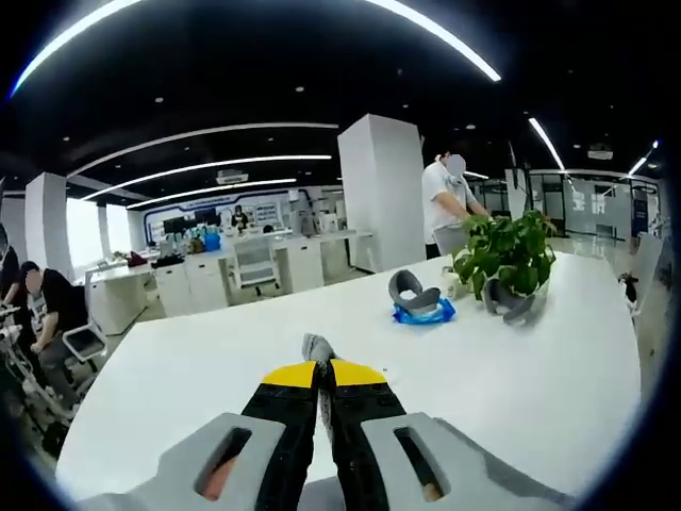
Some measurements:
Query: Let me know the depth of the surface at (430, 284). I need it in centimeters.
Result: 85.5 cm
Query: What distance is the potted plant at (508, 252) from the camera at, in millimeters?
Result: 504 mm
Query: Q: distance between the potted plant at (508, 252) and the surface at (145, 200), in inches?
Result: 293.1 in
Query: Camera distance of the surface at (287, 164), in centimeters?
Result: 535.9 cm
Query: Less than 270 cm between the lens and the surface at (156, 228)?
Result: No
